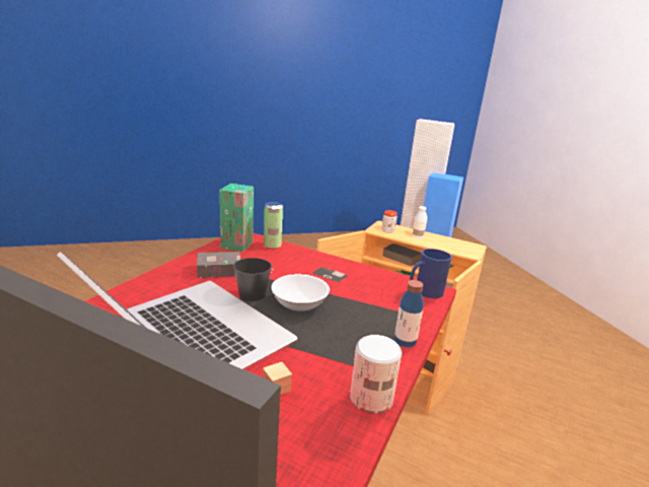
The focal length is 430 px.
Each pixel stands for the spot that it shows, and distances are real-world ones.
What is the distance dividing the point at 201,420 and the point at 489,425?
2030mm

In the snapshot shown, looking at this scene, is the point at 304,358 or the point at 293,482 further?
the point at 304,358

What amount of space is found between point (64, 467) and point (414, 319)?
651 mm

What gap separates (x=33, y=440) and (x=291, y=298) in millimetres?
694

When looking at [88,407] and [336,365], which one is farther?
[336,365]

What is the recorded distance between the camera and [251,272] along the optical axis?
1059 millimetres

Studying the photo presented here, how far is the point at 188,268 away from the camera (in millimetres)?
1145

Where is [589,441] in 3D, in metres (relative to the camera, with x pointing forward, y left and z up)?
(1.911, -1.172, -0.876)

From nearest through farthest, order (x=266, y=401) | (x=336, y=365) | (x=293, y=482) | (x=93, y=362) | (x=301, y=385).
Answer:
(x=266, y=401), (x=93, y=362), (x=293, y=482), (x=301, y=385), (x=336, y=365)

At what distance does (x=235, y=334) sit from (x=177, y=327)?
0.392 ft

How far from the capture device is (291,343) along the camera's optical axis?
86.7 centimetres

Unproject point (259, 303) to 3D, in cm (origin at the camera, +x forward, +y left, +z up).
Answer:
(100.7, 15.2, -14.1)

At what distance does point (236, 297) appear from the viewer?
102.6cm

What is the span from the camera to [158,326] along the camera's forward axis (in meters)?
0.874

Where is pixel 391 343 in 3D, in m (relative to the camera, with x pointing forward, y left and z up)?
(0.718, -0.112, -0.166)

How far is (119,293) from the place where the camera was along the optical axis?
100.3 centimetres

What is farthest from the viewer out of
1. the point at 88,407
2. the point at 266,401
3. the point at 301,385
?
the point at 301,385

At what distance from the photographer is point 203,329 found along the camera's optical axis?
34.51 inches

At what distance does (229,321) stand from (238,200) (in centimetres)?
41.1

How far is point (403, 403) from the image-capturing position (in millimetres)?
749

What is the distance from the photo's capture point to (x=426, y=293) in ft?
3.589

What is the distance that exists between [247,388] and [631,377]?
280.4 cm

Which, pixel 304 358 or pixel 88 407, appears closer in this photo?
pixel 88 407
